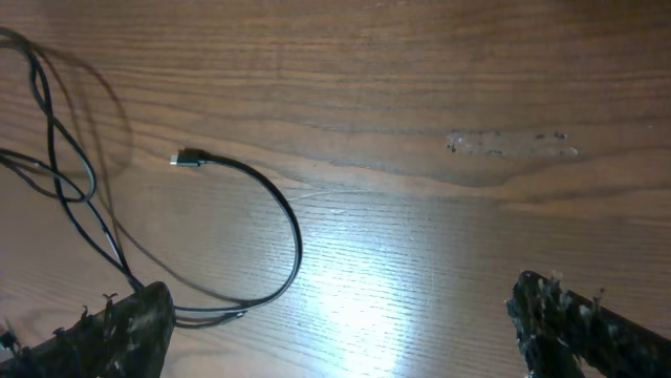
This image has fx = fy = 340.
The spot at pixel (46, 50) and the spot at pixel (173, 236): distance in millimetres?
212 mm

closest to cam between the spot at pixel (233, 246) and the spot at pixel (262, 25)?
the spot at pixel (262, 25)

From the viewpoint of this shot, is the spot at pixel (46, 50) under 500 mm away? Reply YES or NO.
YES

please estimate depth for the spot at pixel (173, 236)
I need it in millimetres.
327 mm

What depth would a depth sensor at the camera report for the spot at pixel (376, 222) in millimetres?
267 mm

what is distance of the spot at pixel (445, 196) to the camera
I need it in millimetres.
248 mm

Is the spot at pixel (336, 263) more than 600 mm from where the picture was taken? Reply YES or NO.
NO

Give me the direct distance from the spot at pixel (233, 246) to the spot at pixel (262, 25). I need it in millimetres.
188 mm

